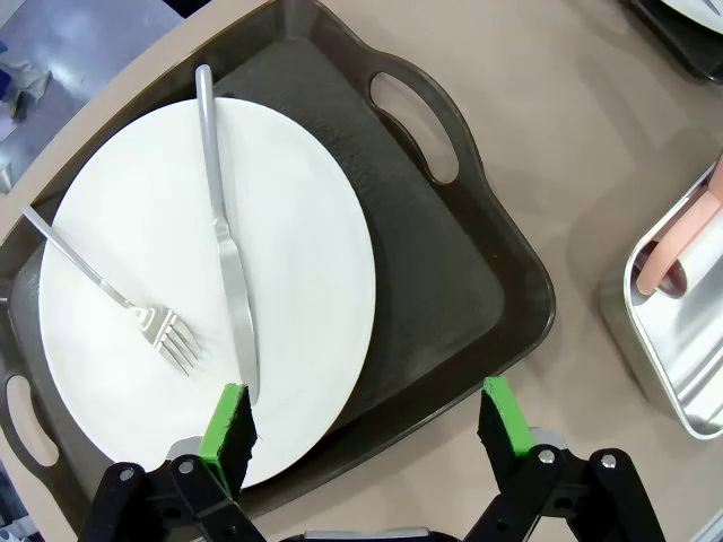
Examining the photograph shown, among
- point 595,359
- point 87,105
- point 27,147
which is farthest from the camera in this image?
point 27,147

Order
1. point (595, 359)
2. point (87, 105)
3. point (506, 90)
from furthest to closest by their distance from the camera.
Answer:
point (87, 105) → point (506, 90) → point (595, 359)

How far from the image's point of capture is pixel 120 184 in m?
0.256

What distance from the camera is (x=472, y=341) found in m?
0.233

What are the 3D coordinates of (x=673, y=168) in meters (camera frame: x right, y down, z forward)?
(0.226, -0.079, 0.228)

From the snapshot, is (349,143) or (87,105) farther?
(87,105)

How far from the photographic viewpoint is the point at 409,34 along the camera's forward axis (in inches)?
10.35

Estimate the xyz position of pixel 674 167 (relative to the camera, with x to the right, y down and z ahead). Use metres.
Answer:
(0.228, -0.080, 0.228)

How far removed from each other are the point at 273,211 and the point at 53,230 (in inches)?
7.36

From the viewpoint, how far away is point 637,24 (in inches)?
9.57

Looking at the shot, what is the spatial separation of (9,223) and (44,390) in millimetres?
169

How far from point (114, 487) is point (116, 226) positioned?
23.0 centimetres

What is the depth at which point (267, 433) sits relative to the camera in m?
0.222

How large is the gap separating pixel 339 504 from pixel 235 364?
4.34 inches

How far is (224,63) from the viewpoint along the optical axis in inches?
10.41

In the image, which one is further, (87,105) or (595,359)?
(87,105)

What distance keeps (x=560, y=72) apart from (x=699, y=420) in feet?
0.851

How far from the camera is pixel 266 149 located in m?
0.238

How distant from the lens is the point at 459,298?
238 millimetres

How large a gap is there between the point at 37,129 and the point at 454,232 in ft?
6.451

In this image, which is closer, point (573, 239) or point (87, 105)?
point (573, 239)

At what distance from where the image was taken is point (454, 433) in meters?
0.229

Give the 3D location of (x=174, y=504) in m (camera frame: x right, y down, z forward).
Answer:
(-0.047, 0.057, 0.084)
